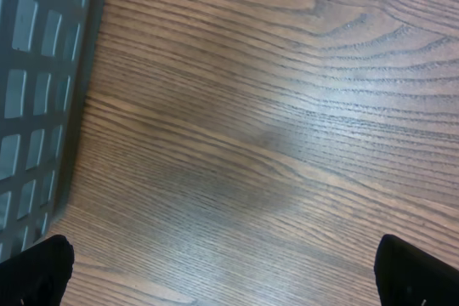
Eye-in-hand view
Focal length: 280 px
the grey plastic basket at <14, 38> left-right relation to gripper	left
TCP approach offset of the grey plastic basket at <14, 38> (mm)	81
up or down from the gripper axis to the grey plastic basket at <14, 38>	up
